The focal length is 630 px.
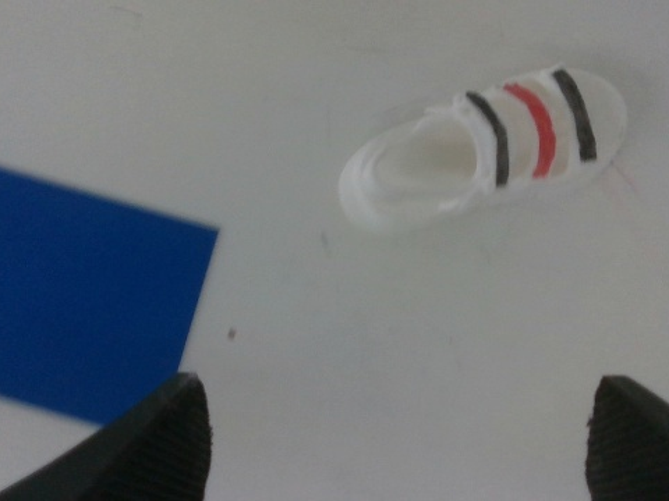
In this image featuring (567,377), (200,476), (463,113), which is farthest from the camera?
(567,377)

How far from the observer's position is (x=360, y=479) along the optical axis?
28.4 cm

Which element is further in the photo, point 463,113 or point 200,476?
point 463,113

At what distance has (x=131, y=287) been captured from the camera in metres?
0.298

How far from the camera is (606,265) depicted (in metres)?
0.287

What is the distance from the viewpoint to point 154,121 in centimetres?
30.5

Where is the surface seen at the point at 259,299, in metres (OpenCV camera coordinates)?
(-0.035, 0.023, 0.294)

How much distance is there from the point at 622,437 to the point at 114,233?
252mm

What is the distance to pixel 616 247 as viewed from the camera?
0.288 m

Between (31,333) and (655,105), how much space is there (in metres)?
0.311

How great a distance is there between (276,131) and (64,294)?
0.125 meters

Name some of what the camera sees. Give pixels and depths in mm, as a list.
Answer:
- mat [46,291]: 300 mm
- shoe [492,146]: 238 mm

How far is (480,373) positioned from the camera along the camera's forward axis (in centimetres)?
28.5

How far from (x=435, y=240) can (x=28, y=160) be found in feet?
0.646

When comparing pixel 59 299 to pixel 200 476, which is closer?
pixel 200 476

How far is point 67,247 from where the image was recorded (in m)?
0.302

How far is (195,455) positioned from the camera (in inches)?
4.28

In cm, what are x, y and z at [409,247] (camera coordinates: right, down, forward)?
(3.5, -0.2, 29.3)
